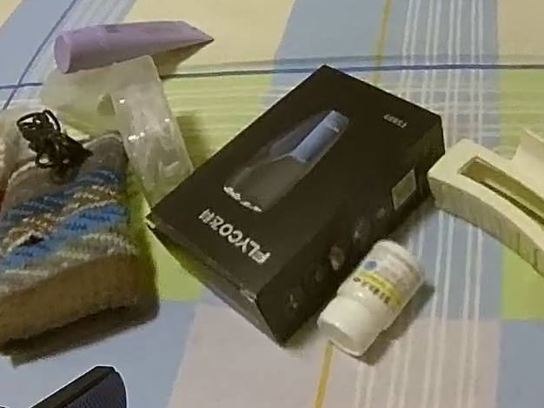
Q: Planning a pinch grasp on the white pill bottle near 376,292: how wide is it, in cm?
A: 2.6 cm
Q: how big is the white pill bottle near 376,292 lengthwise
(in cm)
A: 5.0 cm
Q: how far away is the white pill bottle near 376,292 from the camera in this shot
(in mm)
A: 269 mm
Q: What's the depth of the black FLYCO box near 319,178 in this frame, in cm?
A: 29.0 cm
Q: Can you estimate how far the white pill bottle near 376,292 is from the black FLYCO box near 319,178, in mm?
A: 58 mm
